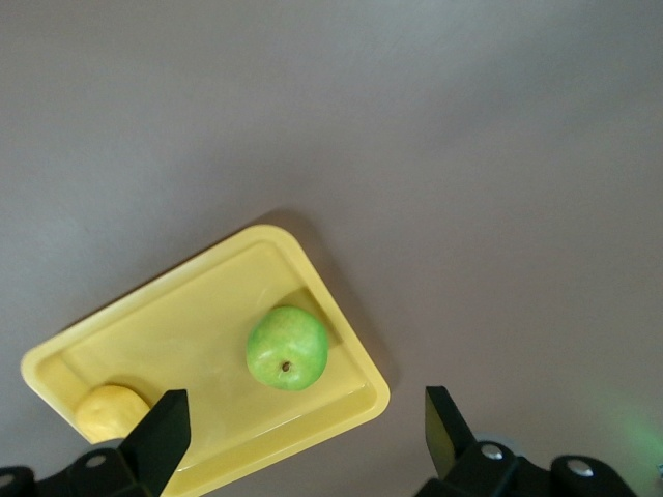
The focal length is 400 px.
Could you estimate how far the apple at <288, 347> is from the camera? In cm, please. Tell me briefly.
Maybe 37.0cm.

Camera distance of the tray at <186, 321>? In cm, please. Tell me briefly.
43.2cm from the camera.

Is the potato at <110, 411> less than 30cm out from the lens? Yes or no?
no

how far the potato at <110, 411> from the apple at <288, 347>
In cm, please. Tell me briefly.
About 21.8cm apart.

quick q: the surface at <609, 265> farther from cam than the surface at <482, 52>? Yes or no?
yes

